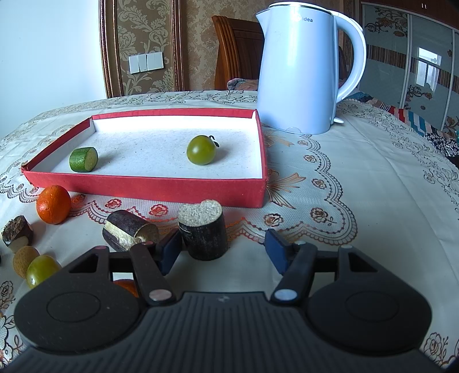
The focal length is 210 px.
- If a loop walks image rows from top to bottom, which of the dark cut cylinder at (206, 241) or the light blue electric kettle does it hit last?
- The dark cut cylinder.
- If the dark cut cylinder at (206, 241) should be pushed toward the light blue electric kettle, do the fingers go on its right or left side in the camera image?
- Left.
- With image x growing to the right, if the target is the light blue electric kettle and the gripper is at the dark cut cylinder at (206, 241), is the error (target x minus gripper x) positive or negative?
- Positive.
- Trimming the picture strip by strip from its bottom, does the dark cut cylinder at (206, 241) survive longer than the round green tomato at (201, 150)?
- No.
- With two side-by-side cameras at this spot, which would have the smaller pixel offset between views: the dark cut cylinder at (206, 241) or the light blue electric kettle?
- The light blue electric kettle.
